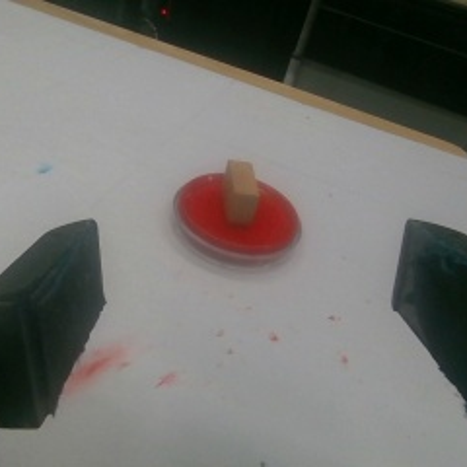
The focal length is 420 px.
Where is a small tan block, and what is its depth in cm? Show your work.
Pixel: (242, 191)
Opposite edges: (224, 192), (259, 192)
Span in the image = 259 - 224 = 35 px
Real span: about 2.0 cm
Distance = focal length * real span / span in the image = 420 * 2.0 / 35 = 24.0 cm
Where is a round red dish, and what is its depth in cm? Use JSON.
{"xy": [275, 230], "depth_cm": 25.1}
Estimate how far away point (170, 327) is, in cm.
20.2
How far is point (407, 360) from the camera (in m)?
0.22
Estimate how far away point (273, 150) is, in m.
0.36
